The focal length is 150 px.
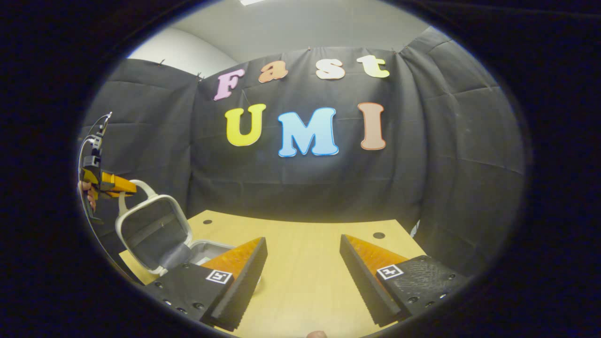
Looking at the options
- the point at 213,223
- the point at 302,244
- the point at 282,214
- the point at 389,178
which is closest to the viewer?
the point at 302,244

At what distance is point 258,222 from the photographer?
68.6cm

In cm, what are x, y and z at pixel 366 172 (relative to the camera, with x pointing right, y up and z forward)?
(33.5, 0.7, 72.3)

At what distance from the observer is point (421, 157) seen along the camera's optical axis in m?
0.631

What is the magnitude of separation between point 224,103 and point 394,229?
1386 mm

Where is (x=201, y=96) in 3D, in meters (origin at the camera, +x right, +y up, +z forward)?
(-0.913, 0.791, 0.961)

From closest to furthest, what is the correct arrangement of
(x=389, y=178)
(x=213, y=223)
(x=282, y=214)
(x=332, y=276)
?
(x=332, y=276), (x=213, y=223), (x=389, y=178), (x=282, y=214)

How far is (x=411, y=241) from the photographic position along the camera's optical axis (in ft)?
1.350

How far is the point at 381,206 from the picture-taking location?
714mm

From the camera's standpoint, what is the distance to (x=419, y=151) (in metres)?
0.632

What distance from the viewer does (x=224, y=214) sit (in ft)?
2.452

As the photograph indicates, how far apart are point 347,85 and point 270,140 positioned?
589mm

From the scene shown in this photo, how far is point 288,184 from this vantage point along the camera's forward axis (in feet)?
2.673

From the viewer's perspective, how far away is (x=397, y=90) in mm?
628

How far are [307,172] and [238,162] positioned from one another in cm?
44.5

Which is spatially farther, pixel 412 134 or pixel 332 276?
pixel 412 134

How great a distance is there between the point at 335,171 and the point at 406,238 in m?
0.512

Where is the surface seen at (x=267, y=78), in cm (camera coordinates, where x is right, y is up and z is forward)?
(-23.3, 74.4, 81.4)

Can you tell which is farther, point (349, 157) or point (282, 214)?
point (282, 214)

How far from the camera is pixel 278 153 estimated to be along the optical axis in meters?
0.819

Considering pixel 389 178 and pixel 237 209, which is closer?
pixel 389 178

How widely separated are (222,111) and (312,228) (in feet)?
3.469

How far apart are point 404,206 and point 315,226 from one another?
0.525m
